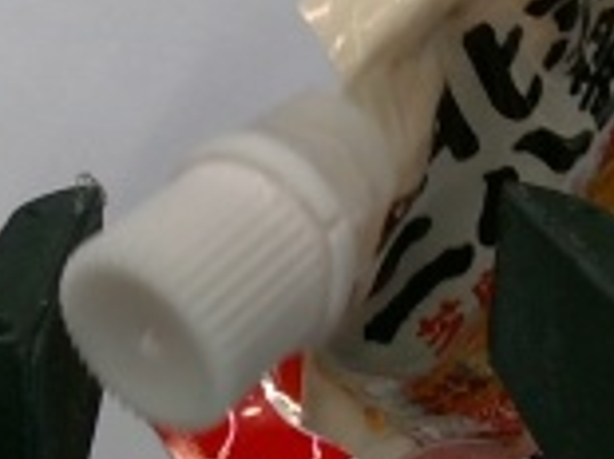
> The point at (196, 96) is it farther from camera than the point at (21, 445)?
yep
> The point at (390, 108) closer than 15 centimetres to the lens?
yep
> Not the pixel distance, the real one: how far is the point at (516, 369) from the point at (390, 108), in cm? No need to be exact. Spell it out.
three centimetres
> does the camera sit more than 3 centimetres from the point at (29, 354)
yep
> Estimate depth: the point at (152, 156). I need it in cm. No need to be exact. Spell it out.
thirty-four centimetres
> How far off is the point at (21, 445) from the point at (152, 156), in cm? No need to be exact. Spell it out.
twenty-seven centimetres
